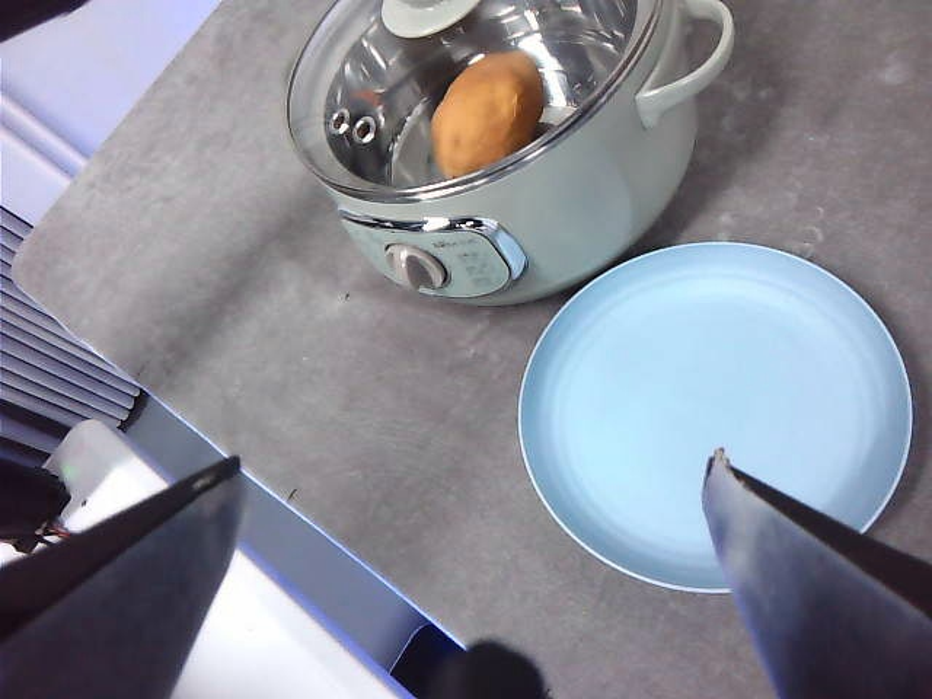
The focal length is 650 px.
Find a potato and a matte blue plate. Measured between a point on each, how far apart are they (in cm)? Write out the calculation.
Potato: at (487, 115), depth ≈ 40.5 cm
Matte blue plate: at (701, 348), depth ≈ 38.7 cm
Difference across the image ≈ 19.1 cm
Depth difference = 40.5 - 38.7 = 1.8 cm
Distance = √(difference across the image² + depth difference²) = √(19.1² + 1.8²) = 19.2 cm
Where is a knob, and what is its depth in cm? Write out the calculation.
Location: (418, 270)
Opposite edges: (386, 254), (445, 283)
Size in the image = √((445 - 386)² + (283 - 254)²) = 66 px
Real size ≈ 3.9 cm
Depth = focal length × real size / size in the image = 650 × 3.9 / 66 = 38.4 cm
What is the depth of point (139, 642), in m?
0.10
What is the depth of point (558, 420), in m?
0.40
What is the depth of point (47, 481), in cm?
52.9
